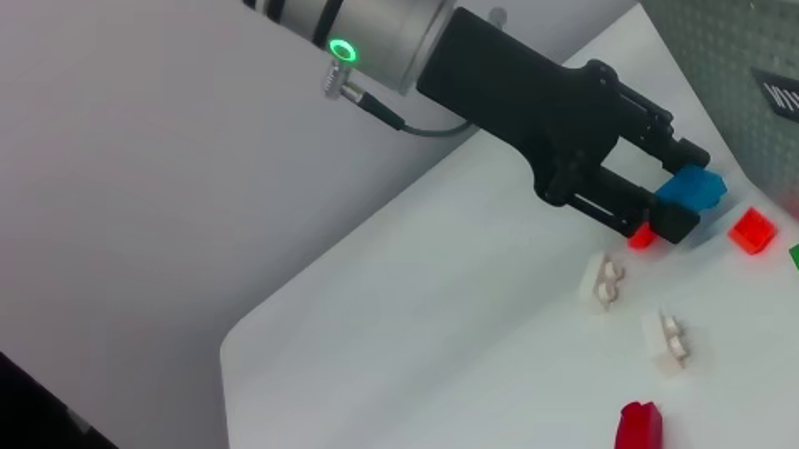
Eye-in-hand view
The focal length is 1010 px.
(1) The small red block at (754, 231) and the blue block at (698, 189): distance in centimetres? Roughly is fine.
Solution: approximately 4 centimetres
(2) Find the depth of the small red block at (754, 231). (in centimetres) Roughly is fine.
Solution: approximately 48 centimetres
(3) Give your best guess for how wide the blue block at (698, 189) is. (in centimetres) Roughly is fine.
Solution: approximately 3 centimetres
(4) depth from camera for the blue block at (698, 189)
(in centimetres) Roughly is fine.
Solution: approximately 51 centimetres
